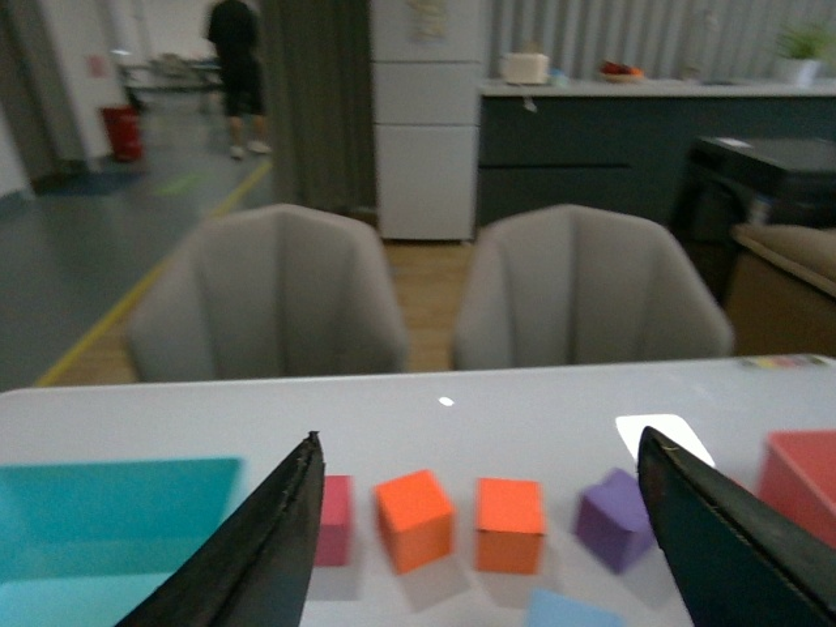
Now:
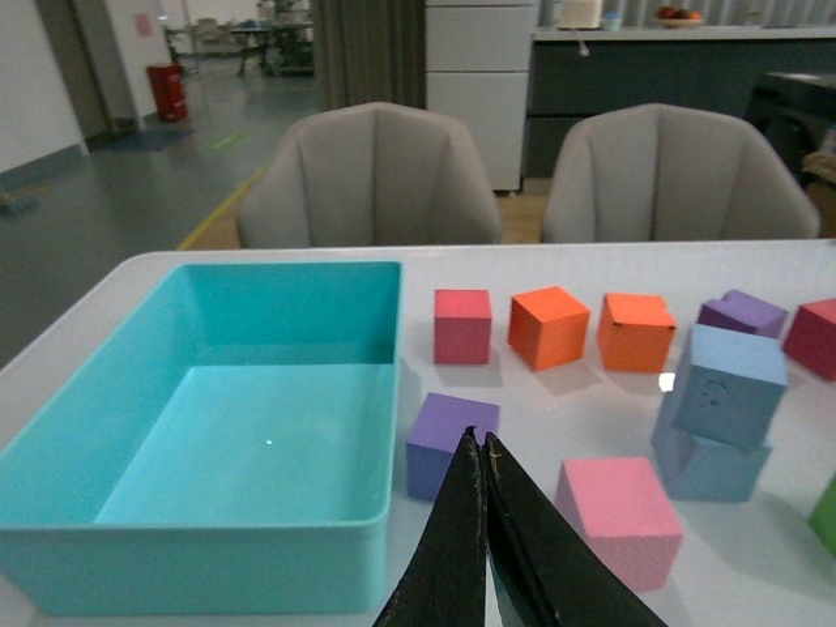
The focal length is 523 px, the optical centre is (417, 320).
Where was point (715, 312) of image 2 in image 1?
[592, 506]
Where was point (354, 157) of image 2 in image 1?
[258, 263]
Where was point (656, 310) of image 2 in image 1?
[527, 506]
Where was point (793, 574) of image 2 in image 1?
out of view
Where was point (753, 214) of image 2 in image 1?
[668, 324]
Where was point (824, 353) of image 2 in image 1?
hidden
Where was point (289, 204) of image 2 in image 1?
[187, 315]
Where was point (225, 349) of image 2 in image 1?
[54, 547]
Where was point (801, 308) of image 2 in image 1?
hidden
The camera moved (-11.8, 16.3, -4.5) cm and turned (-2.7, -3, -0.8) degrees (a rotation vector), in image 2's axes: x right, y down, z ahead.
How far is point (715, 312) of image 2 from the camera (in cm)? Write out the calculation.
Same point in image 1: (592, 506)
Lens distortion: small
Without the rotation = (592, 506) rotated by (2.7, 3, 0.8) degrees = (618, 484)
Parallax in y = 484 - 312 = 172 px
Pixels from centre = 484 - 320 = 164 px
Depth = (focal length · move down - pixels from centre · move ahead) / parallax = (523 · 16.3 - 164 · (-4.5)) / 172 = (8524.9 - (-738)) / 172 = 9262.9 / 172 = 53.9 cm
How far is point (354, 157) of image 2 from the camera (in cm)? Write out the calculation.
Same point in image 1: (258, 263)
Lens distortion: small
Without the rotation = (258, 263) rotated by (2.7, 3, 0.8) degrees = (288, 237)
Parallax in y = 237 - 157 = 80 px
Pixels from centre = 237 - 320 = -83 px
Depth = (focal length · move down - pixels from centre · move ahead) / parallax = (523 · 16.3 - (-83) · (-4.5)) / 80 = (8524.9 - 373.5) / 80 = 8151.4 / 80 = 101.9 cm
